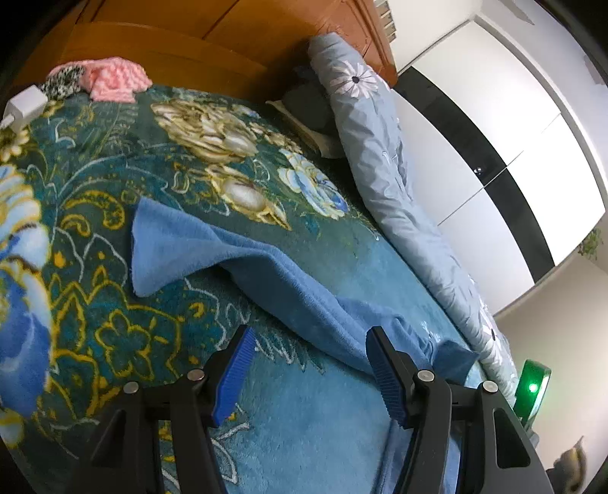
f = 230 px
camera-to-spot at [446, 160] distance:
138.4 cm.
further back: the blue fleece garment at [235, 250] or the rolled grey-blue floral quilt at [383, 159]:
The rolled grey-blue floral quilt.
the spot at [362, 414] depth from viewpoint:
18.9 cm.
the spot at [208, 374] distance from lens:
7.6 cm.
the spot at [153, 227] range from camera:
15.2 cm.
